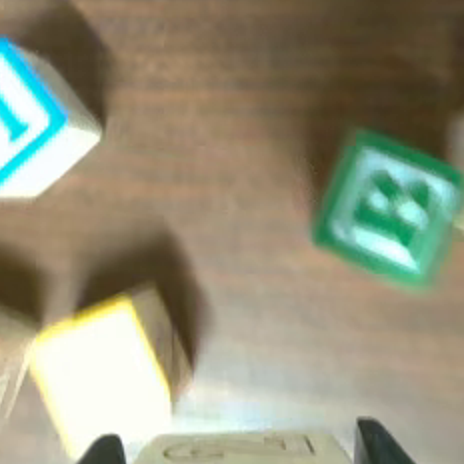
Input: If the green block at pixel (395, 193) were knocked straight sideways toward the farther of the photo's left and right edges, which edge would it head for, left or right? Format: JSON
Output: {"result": "left"}
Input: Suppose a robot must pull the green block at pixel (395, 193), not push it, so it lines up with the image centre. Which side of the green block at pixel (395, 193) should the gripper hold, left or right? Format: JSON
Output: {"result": "left"}
